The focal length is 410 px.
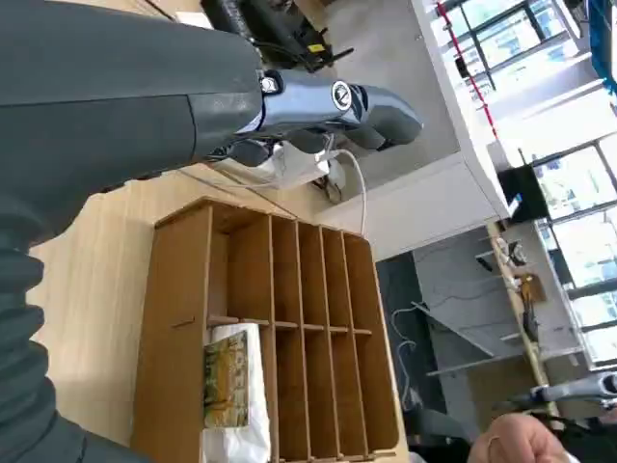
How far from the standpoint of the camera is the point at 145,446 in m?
0.307

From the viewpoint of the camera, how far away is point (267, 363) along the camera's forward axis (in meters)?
0.337

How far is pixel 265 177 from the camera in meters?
0.549

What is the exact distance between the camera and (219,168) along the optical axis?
51.2cm
